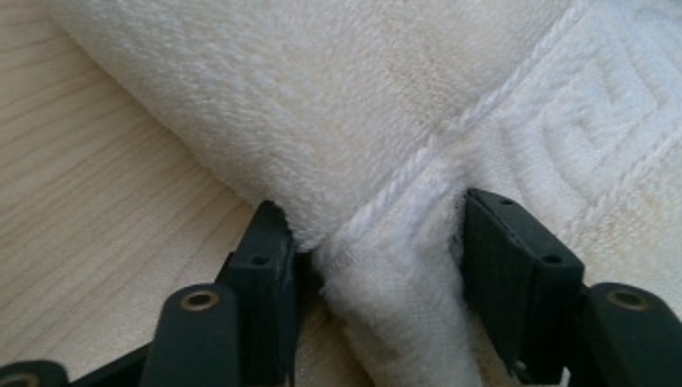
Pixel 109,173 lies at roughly 4.4 inches from the camera.
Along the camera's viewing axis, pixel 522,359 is 2.9 inches out.
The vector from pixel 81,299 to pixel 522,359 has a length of 3.6 inches.
